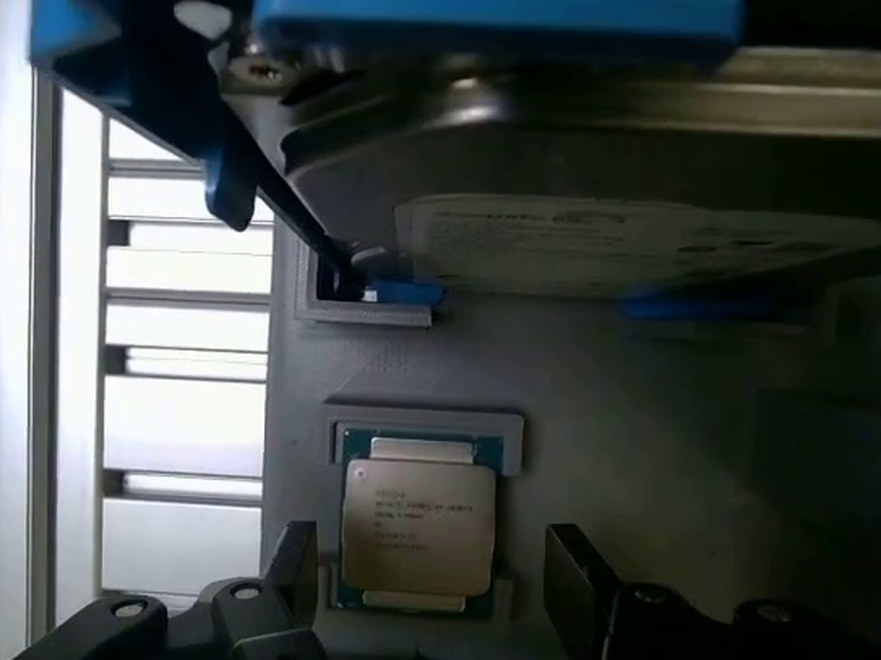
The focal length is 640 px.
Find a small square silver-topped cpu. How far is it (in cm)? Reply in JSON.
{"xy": [419, 519], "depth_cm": 17.3}
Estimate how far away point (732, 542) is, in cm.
18.4
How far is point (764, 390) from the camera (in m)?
0.179
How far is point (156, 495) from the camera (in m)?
0.202
